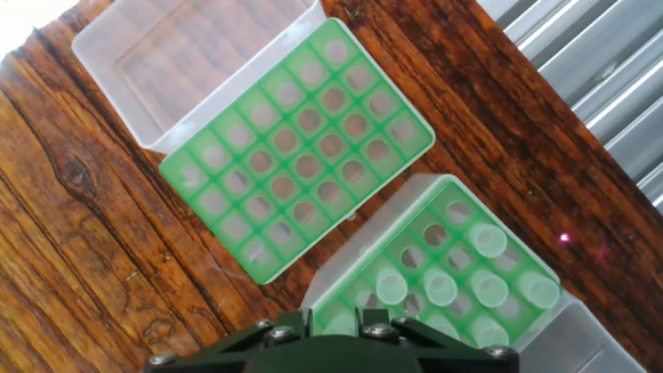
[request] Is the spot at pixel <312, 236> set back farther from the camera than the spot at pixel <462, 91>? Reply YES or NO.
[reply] NO
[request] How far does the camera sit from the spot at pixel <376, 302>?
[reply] 0.266 m
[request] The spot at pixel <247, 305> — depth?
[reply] 0.415 m
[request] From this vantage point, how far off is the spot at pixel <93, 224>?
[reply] 0.415 m
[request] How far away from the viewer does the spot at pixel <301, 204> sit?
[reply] 0.269 m
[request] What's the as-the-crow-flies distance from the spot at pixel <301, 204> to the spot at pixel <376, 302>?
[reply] 0.063 m
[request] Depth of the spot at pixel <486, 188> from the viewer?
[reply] 0.400 m
